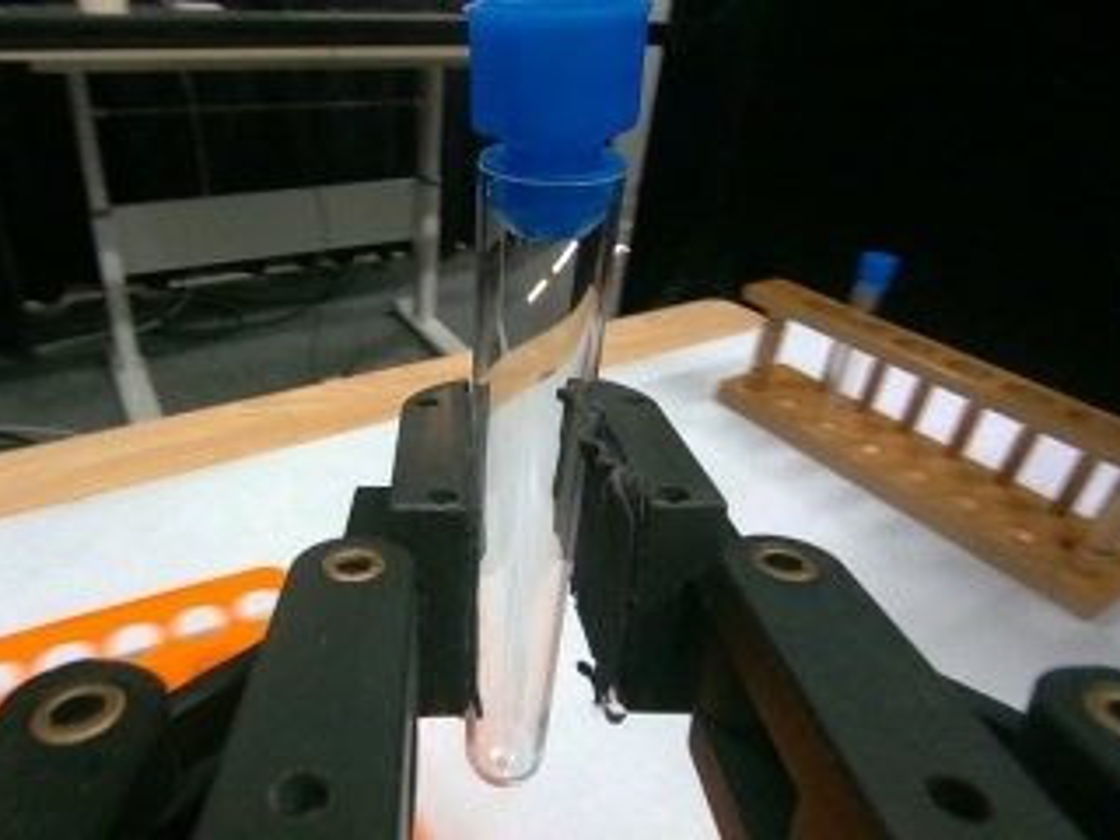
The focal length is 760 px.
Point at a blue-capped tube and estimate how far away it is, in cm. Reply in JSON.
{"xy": [558, 50], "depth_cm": 5.8}
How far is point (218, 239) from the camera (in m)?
1.725
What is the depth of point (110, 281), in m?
1.605
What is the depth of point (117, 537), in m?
0.380
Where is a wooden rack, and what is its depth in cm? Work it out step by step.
Pixel: (1065, 551)
Edges: (916, 516), (980, 361)
Apparent span = sqrt((980 - 916)^2 + (516 - 361)^2) = 168 px
Actual span ≈ 9.0 cm
Distance from the camera = focal length * actual span / apparent span = 760 * 9.0 / 168 = 40.7 cm
